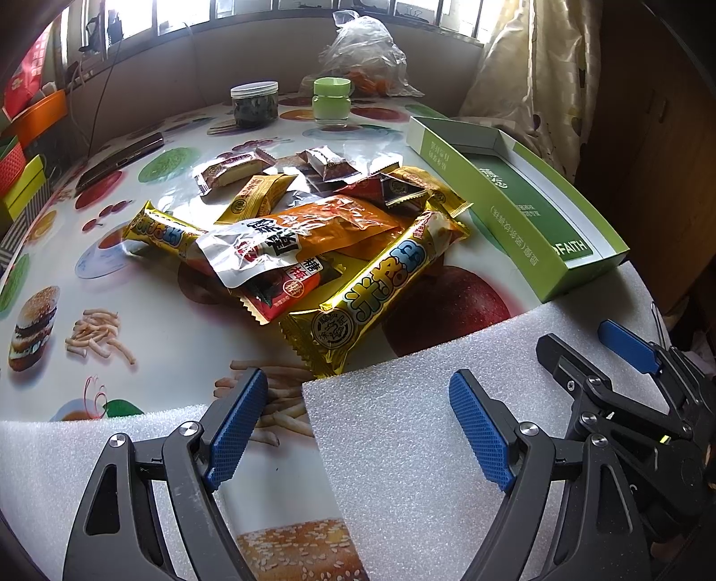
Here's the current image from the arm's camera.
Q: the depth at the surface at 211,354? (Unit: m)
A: 0.124 m
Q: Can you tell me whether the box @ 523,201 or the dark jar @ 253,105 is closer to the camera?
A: the box
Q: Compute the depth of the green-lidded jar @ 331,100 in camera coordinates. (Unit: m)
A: 0.296 m
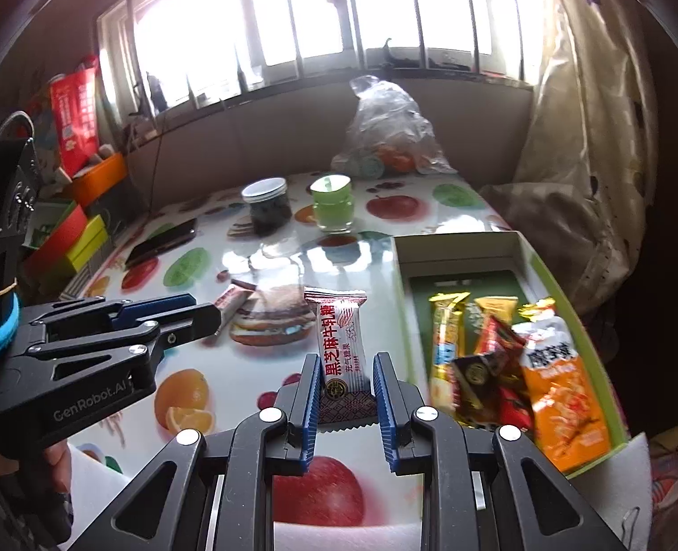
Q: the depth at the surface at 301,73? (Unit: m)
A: 0.504 m
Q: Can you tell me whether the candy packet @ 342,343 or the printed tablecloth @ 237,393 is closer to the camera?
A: the candy packet
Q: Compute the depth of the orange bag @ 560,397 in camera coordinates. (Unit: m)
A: 0.122 m
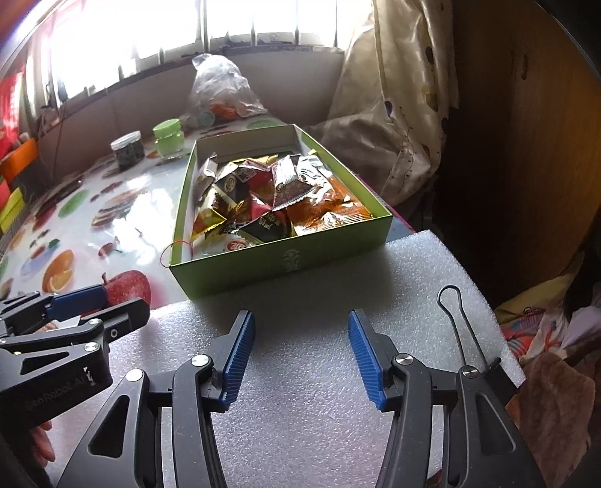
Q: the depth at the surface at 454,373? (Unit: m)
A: 0.065 m
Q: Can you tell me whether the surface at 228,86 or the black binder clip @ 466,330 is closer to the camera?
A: the black binder clip @ 466,330
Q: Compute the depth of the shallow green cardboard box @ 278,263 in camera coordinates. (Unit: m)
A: 0.143 m
